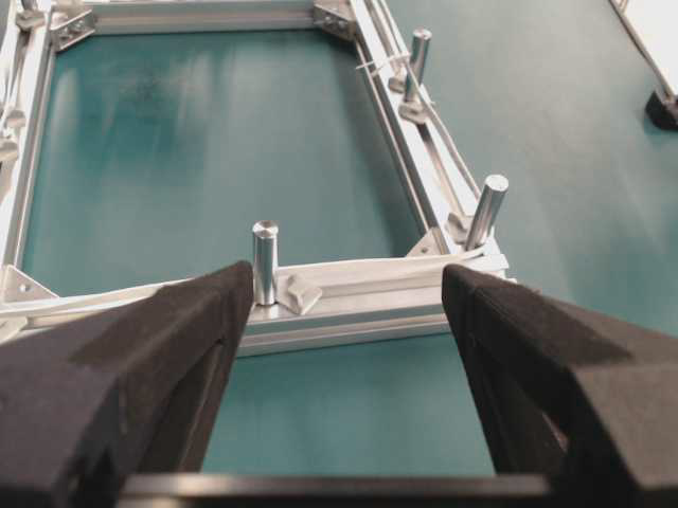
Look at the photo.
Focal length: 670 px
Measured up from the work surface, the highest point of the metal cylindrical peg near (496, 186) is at 8.3 centimeters.
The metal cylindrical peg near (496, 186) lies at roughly 34.6 centimeters from the camera.
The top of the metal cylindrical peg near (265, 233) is 8.4 centimeters above the work surface.
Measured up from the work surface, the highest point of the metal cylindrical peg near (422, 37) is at 8.2 centimeters.
